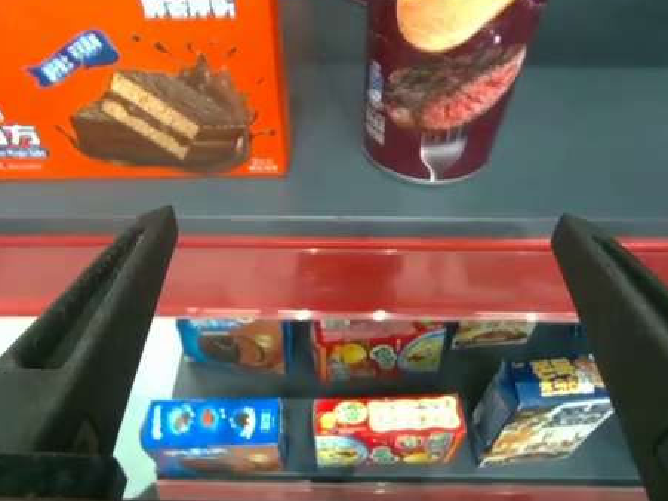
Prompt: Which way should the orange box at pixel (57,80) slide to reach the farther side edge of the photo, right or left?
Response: right

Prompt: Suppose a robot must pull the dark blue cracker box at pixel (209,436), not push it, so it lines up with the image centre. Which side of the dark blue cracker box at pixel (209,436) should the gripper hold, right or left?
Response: right

